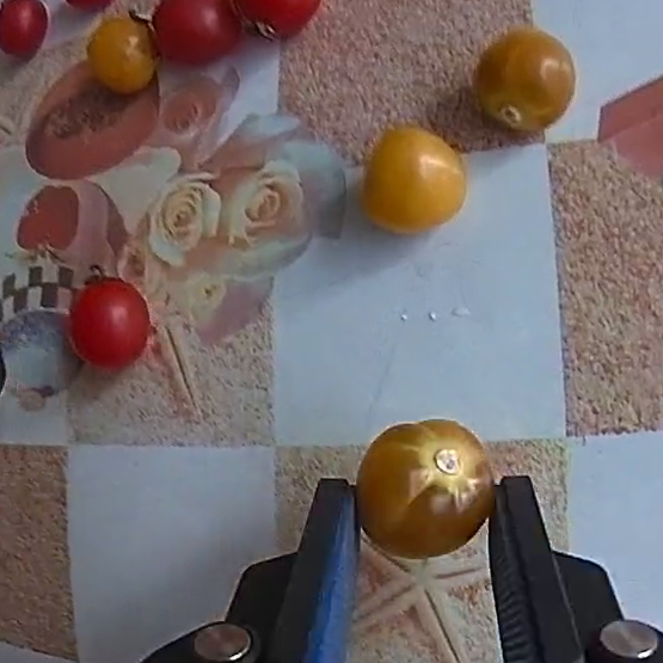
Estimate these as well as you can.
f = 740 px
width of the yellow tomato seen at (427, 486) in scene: 2.2 cm
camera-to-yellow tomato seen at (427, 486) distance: 11.0 cm
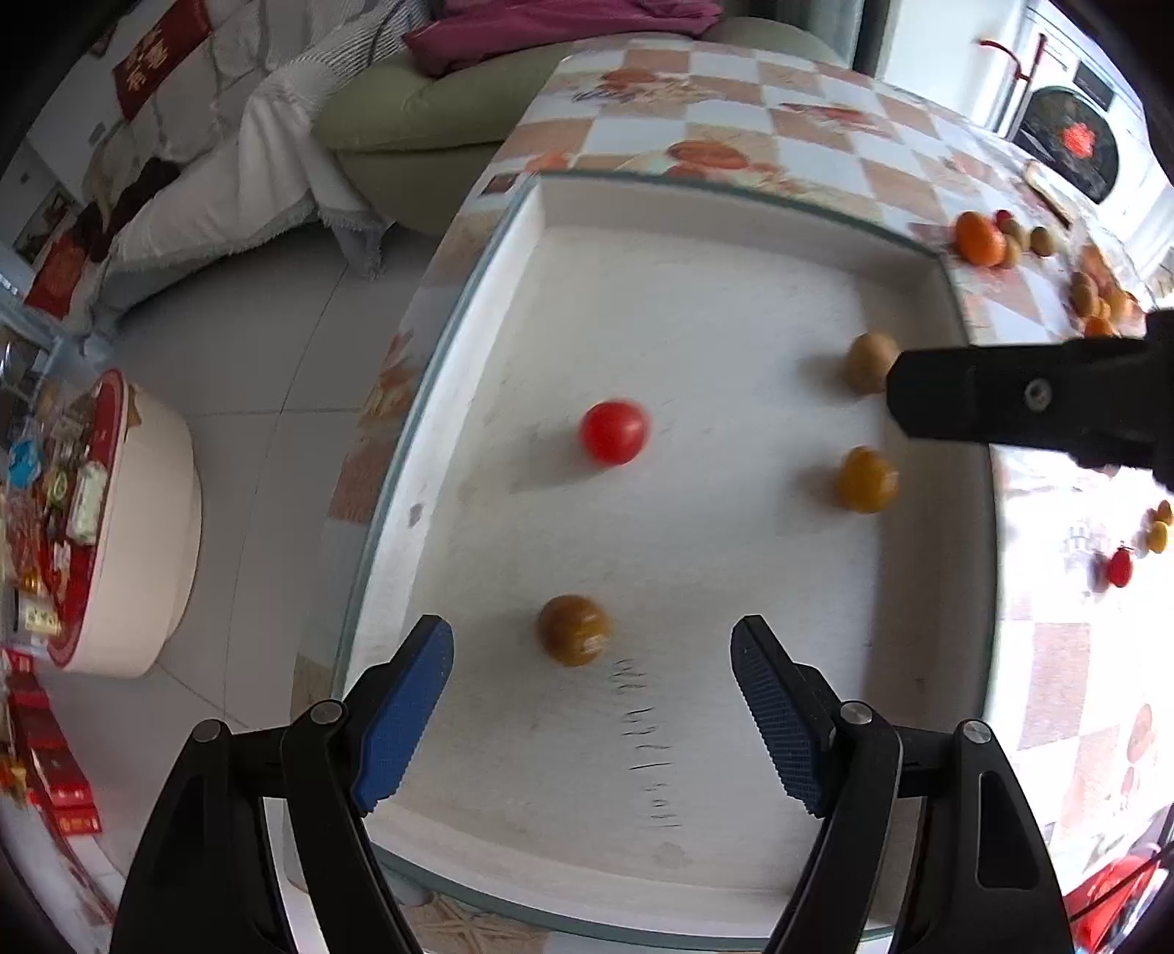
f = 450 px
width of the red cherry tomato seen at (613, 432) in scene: 2.3 cm
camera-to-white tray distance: 17.9 cm
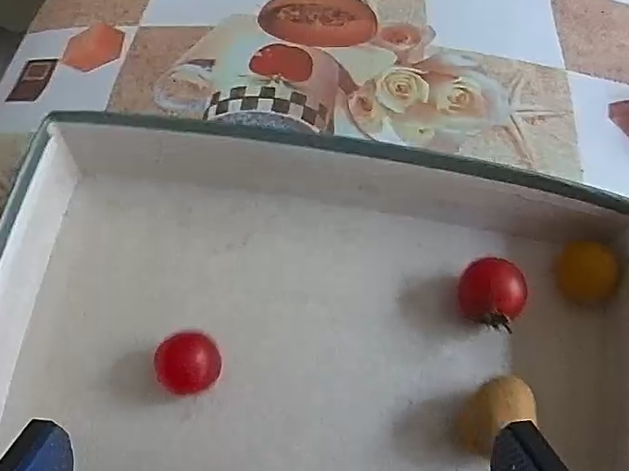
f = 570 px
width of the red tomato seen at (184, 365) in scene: 2.0 cm
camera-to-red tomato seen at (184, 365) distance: 16.4 cm
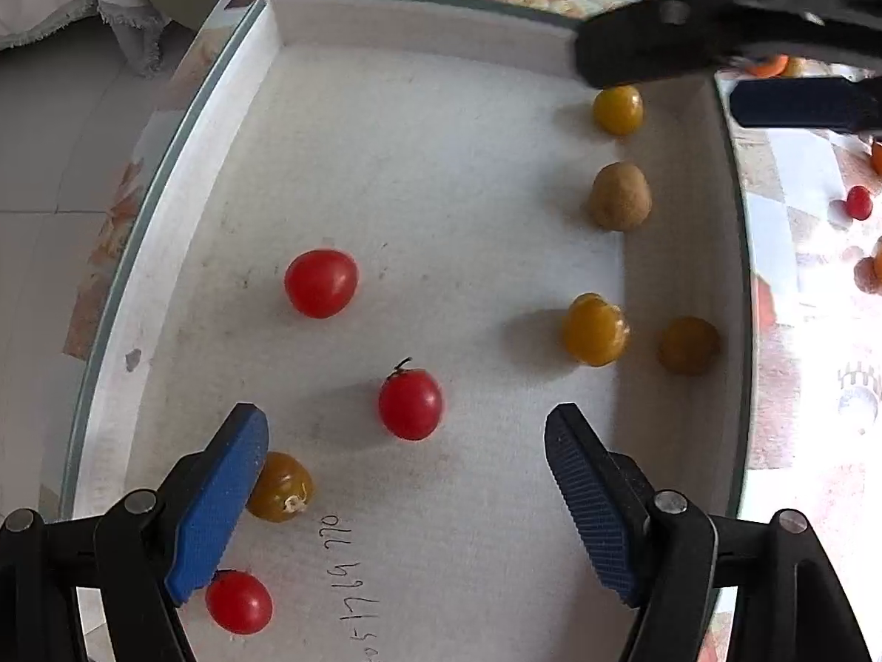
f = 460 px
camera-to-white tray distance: 17.6 cm
